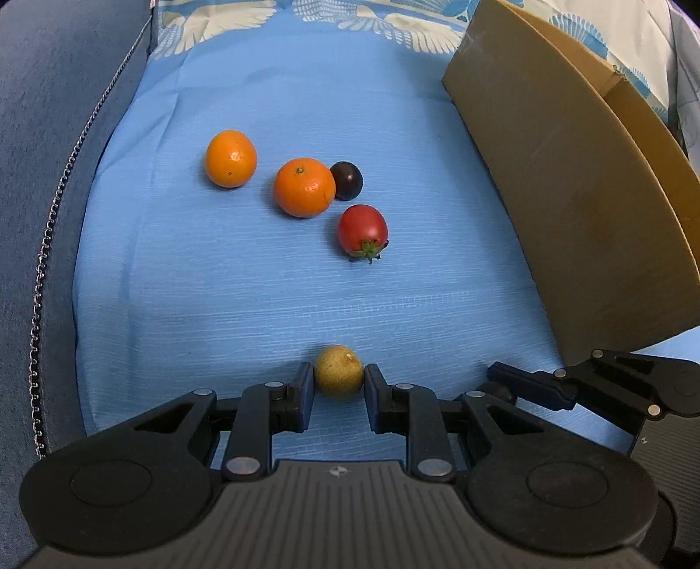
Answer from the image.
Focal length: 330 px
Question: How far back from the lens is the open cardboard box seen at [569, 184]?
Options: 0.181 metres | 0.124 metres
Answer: 0.181 metres

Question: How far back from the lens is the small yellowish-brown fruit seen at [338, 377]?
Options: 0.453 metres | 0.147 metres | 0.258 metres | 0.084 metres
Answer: 0.147 metres

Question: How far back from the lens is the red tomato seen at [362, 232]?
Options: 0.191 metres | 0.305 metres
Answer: 0.191 metres

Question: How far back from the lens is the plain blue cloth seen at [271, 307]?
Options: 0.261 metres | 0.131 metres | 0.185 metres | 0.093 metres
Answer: 0.185 metres

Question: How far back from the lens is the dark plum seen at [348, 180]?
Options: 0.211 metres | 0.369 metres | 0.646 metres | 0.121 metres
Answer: 0.211 metres

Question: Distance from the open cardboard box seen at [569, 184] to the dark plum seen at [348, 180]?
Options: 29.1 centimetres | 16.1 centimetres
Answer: 16.1 centimetres

